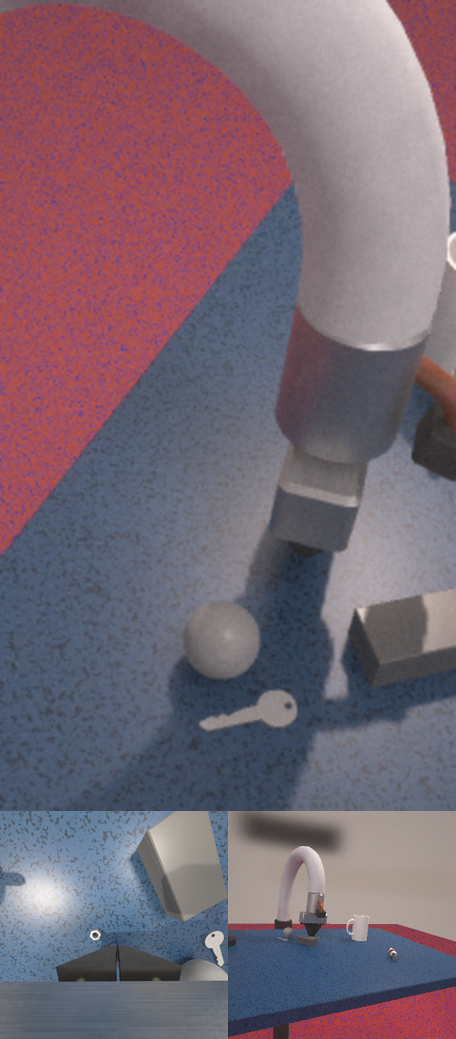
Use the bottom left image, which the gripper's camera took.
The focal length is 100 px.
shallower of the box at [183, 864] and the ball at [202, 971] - The box.
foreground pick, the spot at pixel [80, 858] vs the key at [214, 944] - The spot at pixel [80, 858].
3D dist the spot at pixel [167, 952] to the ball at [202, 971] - 0.03 m.
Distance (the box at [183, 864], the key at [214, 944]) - 0.10 m.
